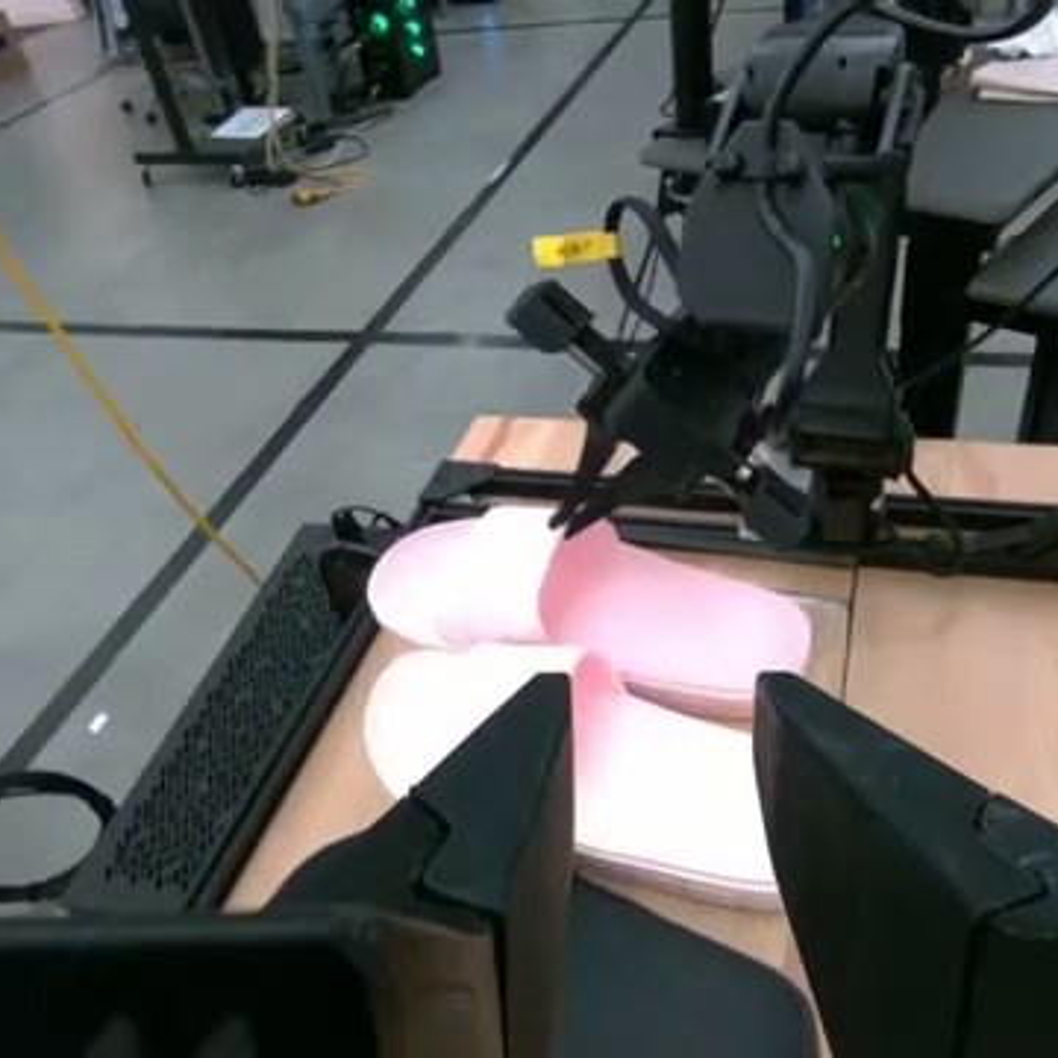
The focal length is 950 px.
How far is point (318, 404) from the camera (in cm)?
259.7
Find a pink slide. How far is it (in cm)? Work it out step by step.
Pixel: (483, 583)
Edge pixels: (385, 553), (807, 656)
Apparent size = √((807 - 385)² + (656 - 553)²) = 434 px
Actual size ≈ 25.3 cm
Depth = focal length × actual size / apparent size = 950 × 25.3 / 434 = 55.4 cm
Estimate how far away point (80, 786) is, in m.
1.519
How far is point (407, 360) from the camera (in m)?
2.720
